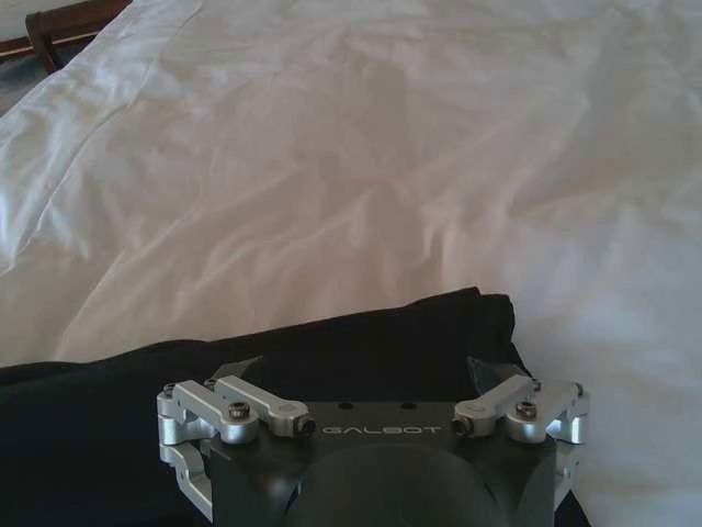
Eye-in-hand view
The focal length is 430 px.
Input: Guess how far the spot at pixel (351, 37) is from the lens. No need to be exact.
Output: ~58 cm
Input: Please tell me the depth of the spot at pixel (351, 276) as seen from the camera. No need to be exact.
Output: ~32 cm
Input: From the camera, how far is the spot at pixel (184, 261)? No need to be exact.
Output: ~36 cm
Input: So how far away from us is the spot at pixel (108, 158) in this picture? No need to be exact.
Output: ~48 cm
